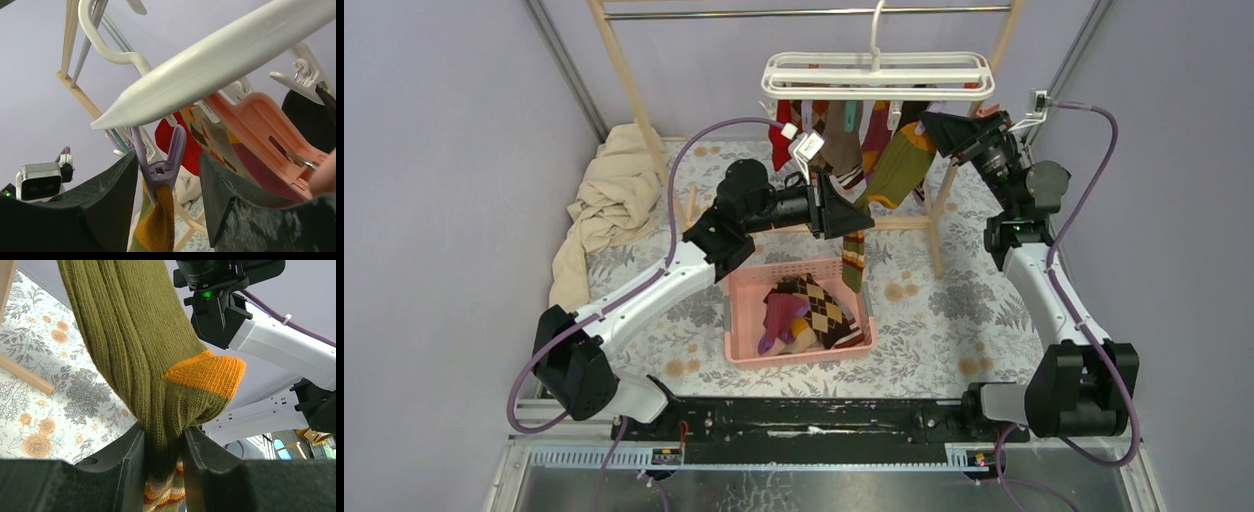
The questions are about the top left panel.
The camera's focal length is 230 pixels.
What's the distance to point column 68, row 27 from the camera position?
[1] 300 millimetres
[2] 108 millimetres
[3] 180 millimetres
[1]
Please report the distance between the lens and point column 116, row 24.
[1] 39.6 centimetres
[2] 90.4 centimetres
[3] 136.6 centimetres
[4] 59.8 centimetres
[2]
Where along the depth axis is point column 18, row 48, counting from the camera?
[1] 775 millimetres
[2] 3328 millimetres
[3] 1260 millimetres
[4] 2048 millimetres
[1]
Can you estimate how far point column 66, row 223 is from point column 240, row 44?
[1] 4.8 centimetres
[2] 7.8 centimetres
[2]
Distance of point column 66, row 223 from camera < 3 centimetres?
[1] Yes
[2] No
[2]
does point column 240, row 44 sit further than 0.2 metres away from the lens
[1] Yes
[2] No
[2]
